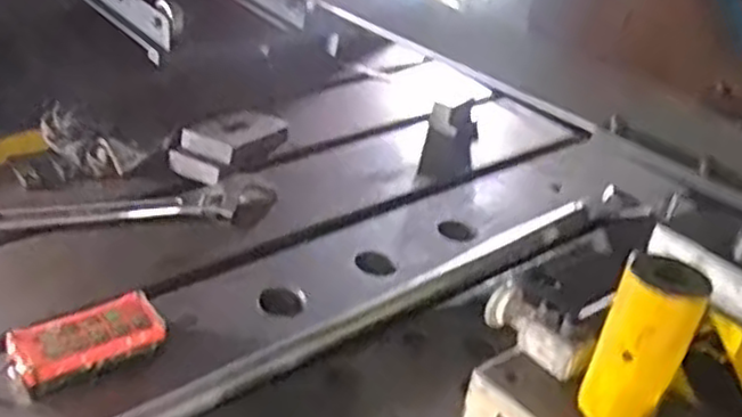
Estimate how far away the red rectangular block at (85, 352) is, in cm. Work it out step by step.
Edge pixels: (7, 371), (157, 309)
Actual span ≈ 17.9 cm
Span in pixels = sqrt((157 - 7)^2 + (371 - 309)^2) = 162 px
Focal length ≈ 810 px
Depth = focal length * actual span / span in pixels = 810 * 17.9 / 162 = 89.5 cm
